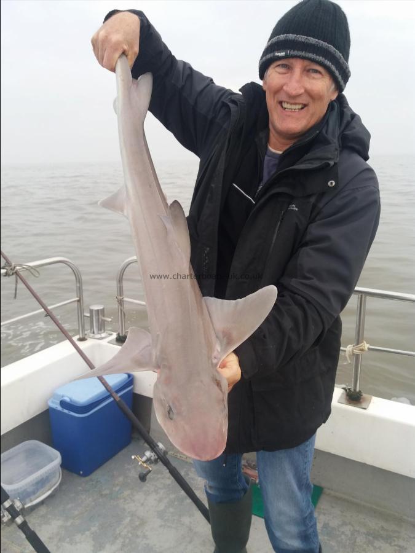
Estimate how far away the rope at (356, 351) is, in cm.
290.6
